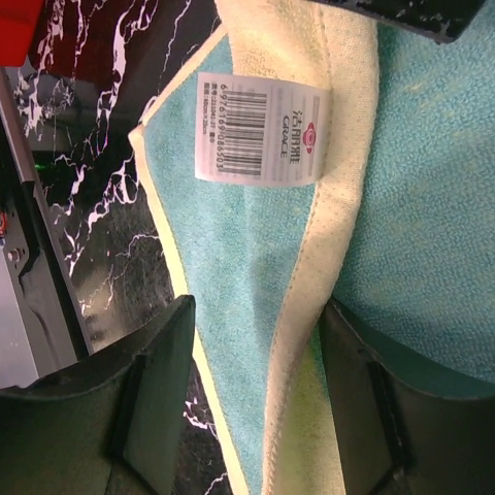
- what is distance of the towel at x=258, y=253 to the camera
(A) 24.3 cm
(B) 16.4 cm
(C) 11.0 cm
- B
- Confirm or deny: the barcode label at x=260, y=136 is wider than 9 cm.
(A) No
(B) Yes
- A
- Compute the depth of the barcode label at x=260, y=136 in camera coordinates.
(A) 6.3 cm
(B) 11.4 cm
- B
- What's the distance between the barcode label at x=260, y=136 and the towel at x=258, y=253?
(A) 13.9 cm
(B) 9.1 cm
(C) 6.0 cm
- C
